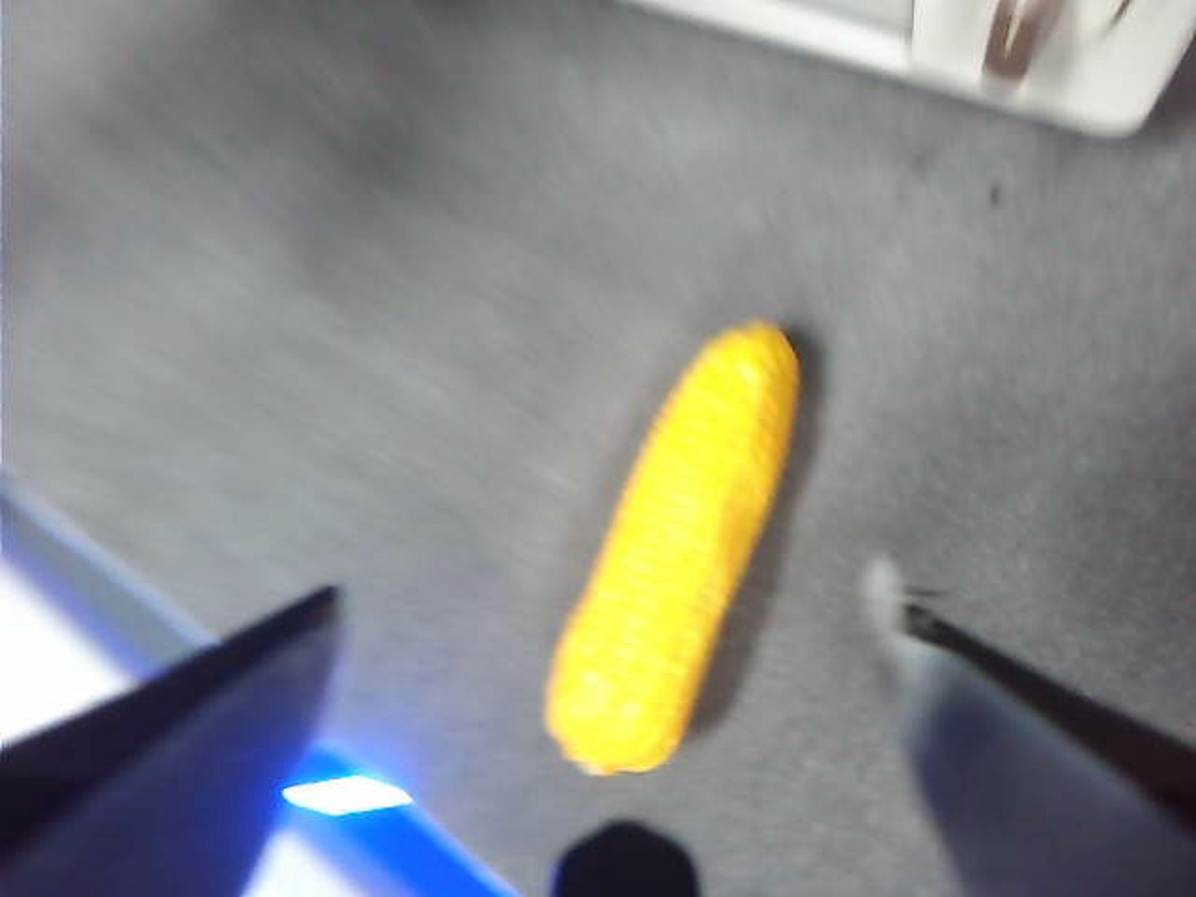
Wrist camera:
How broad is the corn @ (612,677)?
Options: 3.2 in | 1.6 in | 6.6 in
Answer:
1.6 in
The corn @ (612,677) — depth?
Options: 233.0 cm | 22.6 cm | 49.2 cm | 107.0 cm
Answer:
22.6 cm
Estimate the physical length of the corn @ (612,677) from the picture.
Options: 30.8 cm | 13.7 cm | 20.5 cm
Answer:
13.7 cm
